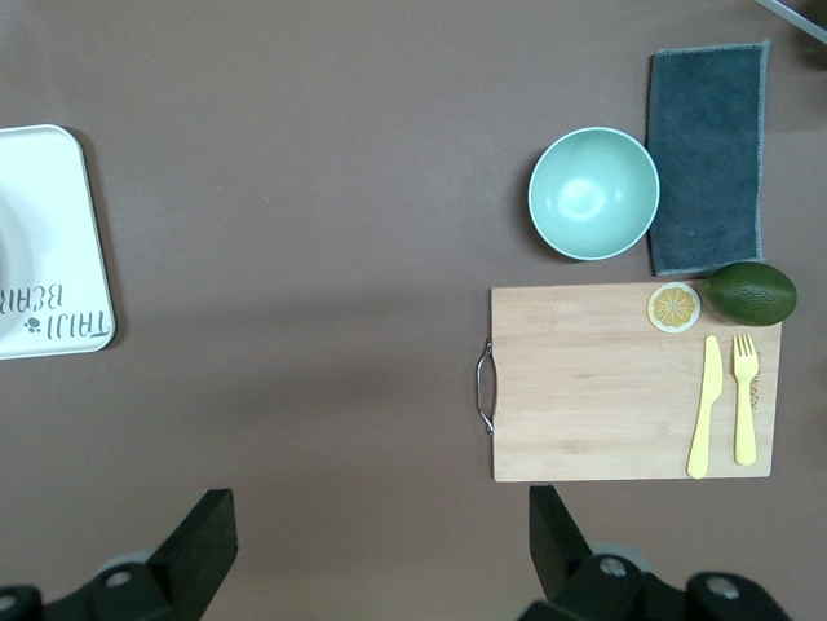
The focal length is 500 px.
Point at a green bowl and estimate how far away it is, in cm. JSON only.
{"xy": [596, 184], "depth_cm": 54.6}
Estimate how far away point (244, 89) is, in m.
0.55
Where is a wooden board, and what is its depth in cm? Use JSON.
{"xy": [598, 388], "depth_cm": 58.4}
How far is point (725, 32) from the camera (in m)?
0.53
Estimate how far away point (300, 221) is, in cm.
57.5
